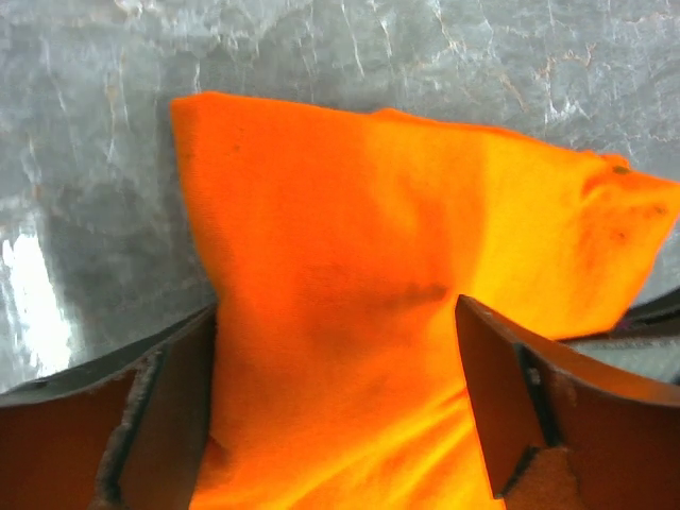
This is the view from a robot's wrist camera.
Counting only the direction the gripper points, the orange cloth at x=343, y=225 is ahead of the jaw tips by 22 millimetres.
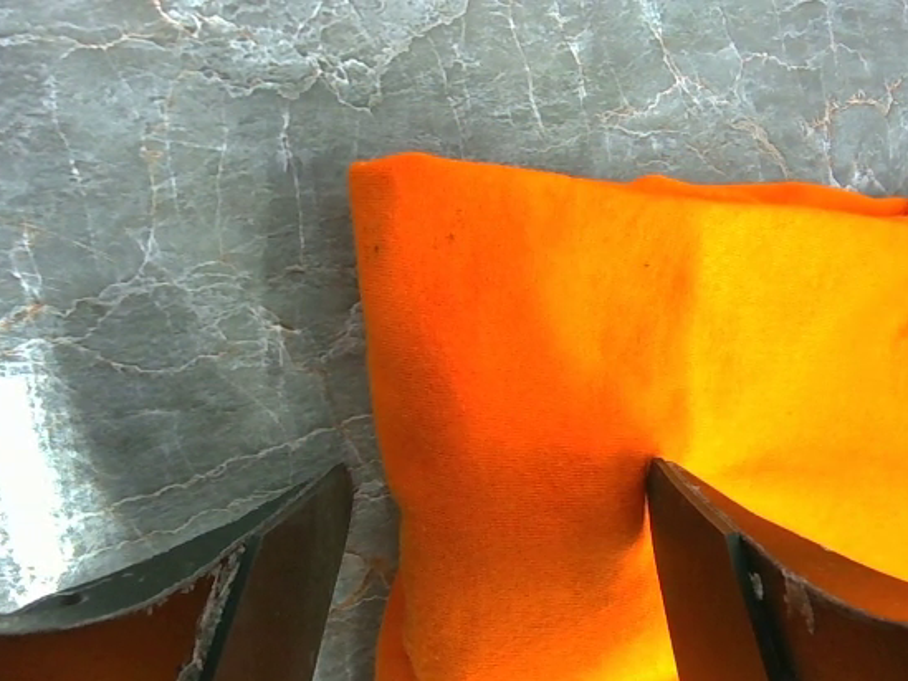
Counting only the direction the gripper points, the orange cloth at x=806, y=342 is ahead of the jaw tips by 41 millimetres.
